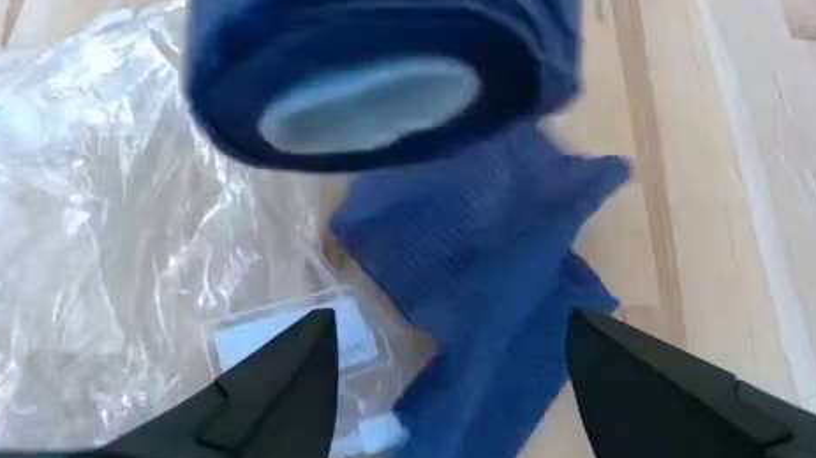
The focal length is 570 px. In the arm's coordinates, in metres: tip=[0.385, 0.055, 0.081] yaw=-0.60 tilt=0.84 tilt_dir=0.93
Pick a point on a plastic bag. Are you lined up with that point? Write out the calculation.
Plastic bag: pixel (118, 243)
Where the gripper would land, going straight down: (421, 420)
Gap right in the image ≈ -0.106 m
Gap up in the image ≈ 0.056 m
Image right, in the arm's axes = (cos(yaw), sin(yaw)) = (cos(-0.60), sin(-0.60)) = (0.825, -0.565)
Image up, in the arm's axes = (-sin(yaw), cos(yaw)) = (0.565, 0.825)
Move = gap right * image right + gap up * image up = -0.106 * (0.825, -0.565) + 0.056 * (0.565, 0.825) = (-0.056, 0.106) m
Target = tip + move = (0.385, 0.055) + (-0.056, 0.106) = (0.329, 0.161) m
Length of the move = sqrt((-0.056)^2 + 0.106^2) = 0.120 m
Lined up (within 0.02 m)? 0.120 >= 0.02, so no
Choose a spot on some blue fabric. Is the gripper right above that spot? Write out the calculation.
Blue fabric: pixel (457, 228)
Where the gripper would land, going straight down: (421, 420)
Gap right in the image ≈ 0.013 m
Gap up in the image ≈ 0.067 m
Image right, in the arm's axes = (cos(yaw), sin(yaw)) = (cos(-0.60), sin(-0.60)) = (0.825, -0.565)
Image up, in the arm's axes = (-sin(yaw), cos(yaw)) = (0.565, 0.825)
Move = gap right * image right + gap up * image up = 0.013 * (0.825, -0.565) + 0.067 * (0.565, 0.825) = (0.049, 0.048) m
Target = tip + move = (0.385, 0.055) + (0.049, 0.048) = (0.434, 0.103) m
Length of the move = sqrt(0.049^2 + 0.048^2) = 0.069 m
Lined up (within 0.02 m)? 0.069 >= 0.02, so no
